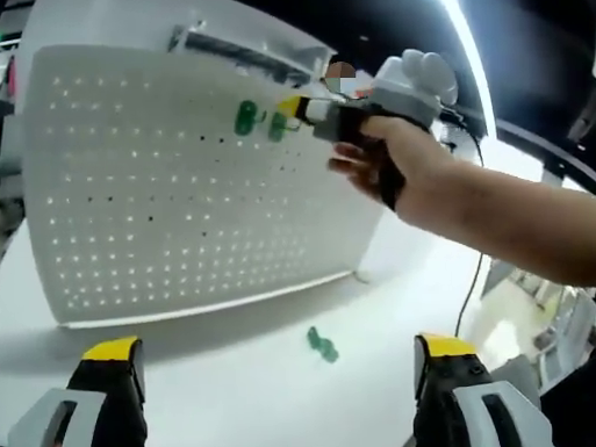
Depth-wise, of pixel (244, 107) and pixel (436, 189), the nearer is pixel (436, 189).
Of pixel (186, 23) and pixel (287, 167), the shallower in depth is pixel (287, 167).
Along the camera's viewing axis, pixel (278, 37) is 2528 millimeters out.
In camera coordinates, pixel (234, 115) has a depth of 274 millimeters.
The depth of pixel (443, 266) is 953 millimeters.
